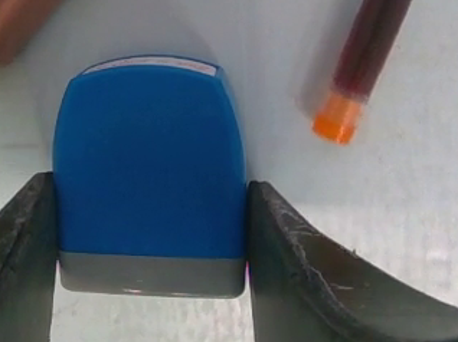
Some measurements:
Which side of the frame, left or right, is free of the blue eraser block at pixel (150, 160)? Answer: right
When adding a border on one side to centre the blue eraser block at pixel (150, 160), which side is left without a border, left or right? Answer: right
